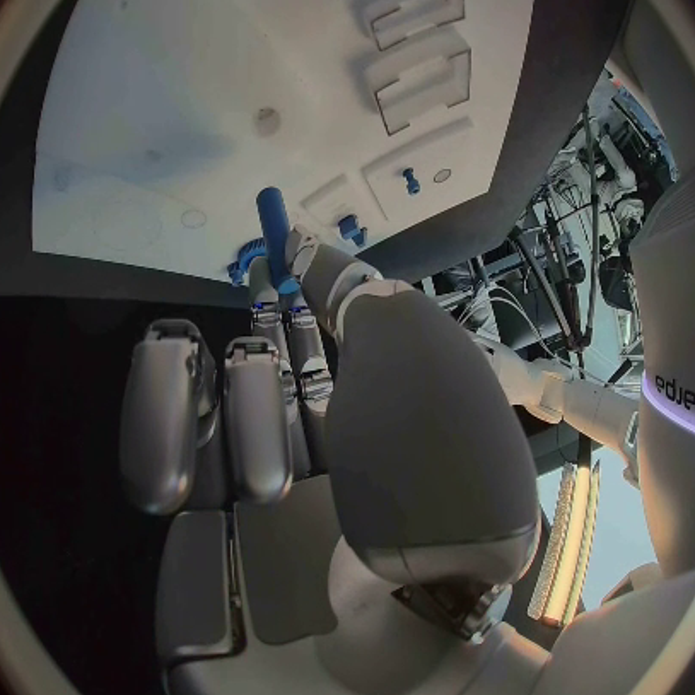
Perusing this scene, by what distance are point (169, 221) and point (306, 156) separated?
129mm

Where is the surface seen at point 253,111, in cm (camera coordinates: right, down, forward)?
(-6.0, -11.9, 10.9)

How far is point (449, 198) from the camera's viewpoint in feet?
0.903

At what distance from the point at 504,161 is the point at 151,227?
0.401m

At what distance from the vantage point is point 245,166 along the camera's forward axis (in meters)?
0.146

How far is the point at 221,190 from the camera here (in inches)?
6.14

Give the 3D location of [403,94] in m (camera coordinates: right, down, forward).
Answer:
(0.036, -0.130, 0.110)

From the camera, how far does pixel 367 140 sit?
0.162 meters

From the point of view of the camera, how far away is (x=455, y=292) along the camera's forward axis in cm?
148.5

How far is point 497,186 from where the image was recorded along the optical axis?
0.276m

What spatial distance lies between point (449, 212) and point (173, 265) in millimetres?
391

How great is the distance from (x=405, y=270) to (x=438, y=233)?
15.2 centimetres

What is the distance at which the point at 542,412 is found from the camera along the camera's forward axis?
14.61 inches

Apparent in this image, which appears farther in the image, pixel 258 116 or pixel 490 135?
pixel 490 135

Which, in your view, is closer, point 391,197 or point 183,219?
point 183,219

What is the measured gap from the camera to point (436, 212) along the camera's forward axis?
0.304 meters

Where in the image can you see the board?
(205, 99)

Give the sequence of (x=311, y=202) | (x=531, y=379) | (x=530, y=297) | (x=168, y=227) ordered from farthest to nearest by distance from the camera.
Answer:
(x=530, y=297) > (x=531, y=379) > (x=311, y=202) > (x=168, y=227)
